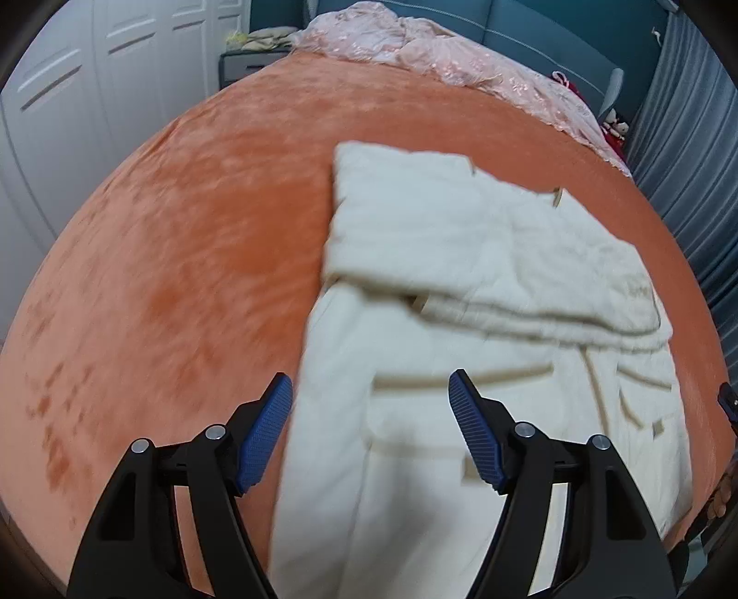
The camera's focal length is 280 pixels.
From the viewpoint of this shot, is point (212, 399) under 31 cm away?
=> yes
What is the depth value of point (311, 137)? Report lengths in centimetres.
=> 38.4
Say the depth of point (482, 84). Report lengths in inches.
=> 32.9
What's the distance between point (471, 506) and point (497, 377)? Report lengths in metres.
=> 0.110
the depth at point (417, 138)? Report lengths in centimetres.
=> 44.6
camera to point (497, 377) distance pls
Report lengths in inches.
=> 8.6
